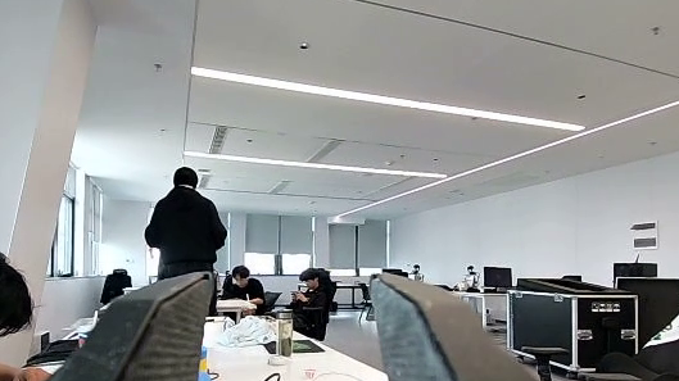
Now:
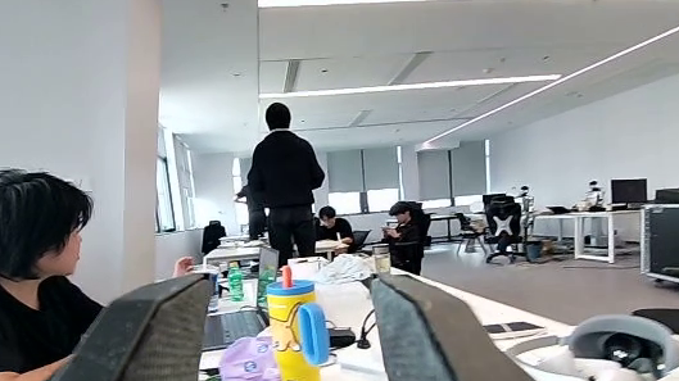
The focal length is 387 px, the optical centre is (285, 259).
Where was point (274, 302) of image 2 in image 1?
hidden
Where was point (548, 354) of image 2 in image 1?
out of view
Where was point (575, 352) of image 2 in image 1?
out of view
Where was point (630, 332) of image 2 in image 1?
out of view
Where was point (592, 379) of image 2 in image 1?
out of view
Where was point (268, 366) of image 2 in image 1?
out of view
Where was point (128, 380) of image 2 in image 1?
on the gripper
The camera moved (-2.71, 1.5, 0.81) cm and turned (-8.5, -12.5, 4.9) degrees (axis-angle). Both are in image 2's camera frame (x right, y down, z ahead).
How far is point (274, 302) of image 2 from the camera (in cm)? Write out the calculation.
In image 1: hidden, so can't triangulate
Estimated depth ≈ 63.7 cm
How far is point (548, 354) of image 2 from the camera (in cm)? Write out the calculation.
In image 1: out of view, so can't triangulate
Estimated depth ≈ 65.7 cm
